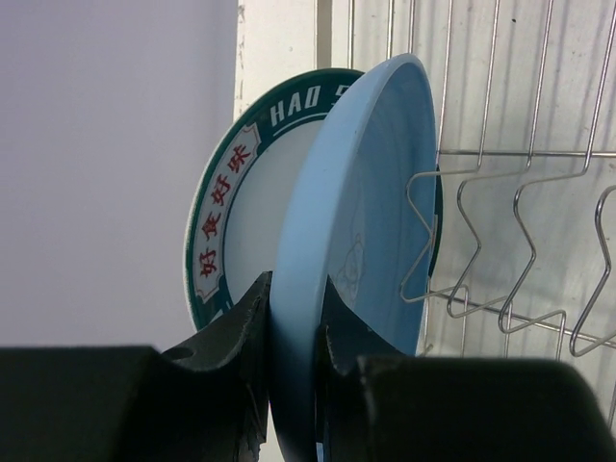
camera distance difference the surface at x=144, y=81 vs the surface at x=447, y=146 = 132 mm
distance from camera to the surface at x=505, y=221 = 264 mm
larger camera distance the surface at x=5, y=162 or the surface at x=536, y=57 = the surface at x=5, y=162
